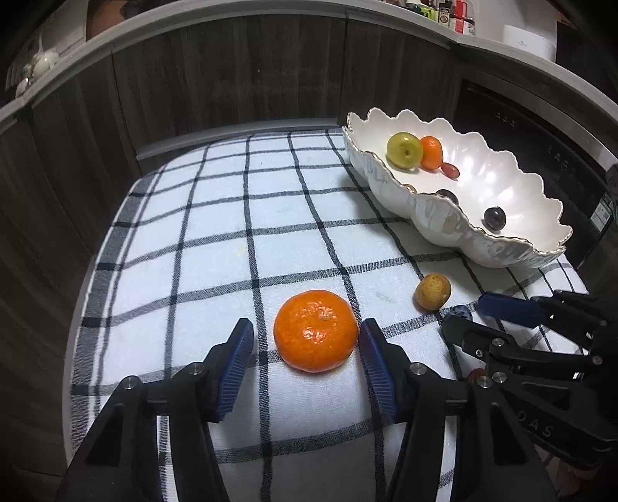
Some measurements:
What's the depth of point (230, 224) in this frame, in millimeters? 196 mm
Is the mandarin located at (316, 331) or is the checked cloth located at (216, 247) the farther one from the camera? The checked cloth
depth from camera for point (369, 118)
Give it in millimeters. 256 mm
how far is it the checked cloth located at (216, 247) to the mandarin located at (316, 331)
Give it in millimeters. 113 mm
Find the depth of point (287, 77). Give it in millimeters. 456 mm
If I'm looking through this camera, how far away is point (225, 240), in millimeters? 184 mm
Which one is less deep in the scene, point (213, 130) or point (359, 278)? Point (359, 278)
